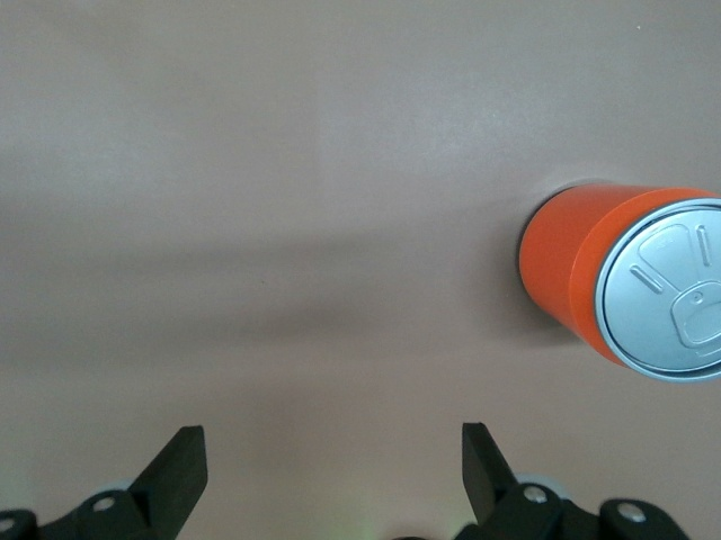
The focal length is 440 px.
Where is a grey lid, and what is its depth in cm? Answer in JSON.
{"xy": [659, 278], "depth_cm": 37.1}
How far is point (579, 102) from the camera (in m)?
0.533
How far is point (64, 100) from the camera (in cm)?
56.7
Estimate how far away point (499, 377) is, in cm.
61.3
